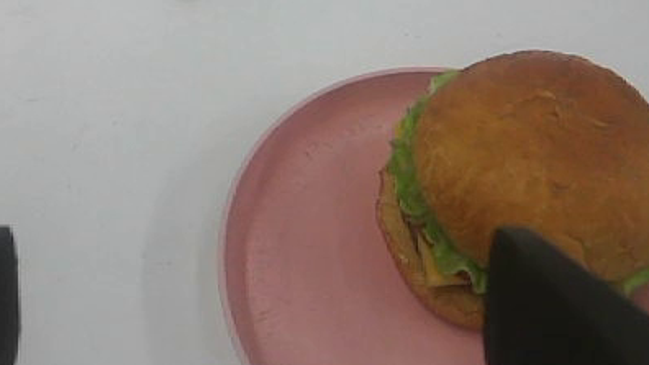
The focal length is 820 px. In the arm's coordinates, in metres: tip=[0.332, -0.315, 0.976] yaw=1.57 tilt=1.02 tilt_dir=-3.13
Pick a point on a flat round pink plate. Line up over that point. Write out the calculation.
Flat round pink plate: pixel (304, 265)
Where the gripper would land: below the picture
Error right in the picture ≈ 0.025 m
Error up in the picture ≈ 0.111 m
Picture right, in the arm's axes = (cos(yaw), sin(yaw)) = (cos(1.57), sin(1.57)) = (0.001, 1.000)
Picture up, in the arm's axes = (-sin(yaw), cos(yaw)) = (-1.000, 0.001)
Move = error right · picture right + error up · picture up = 0.025 · (0.001, 1.000) + 0.111 · (-1.000, 0.001) = (-0.111, 0.025) m
Target = tip + move = (0.332, -0.315) + (-0.111, 0.025) = (0.221, -0.290) m
Distance to move = √((-0.111)² + 0.025²) = 0.114 m
Lined up before moving (within 0.02 m)? 0.114 ≥ 0.02, so no
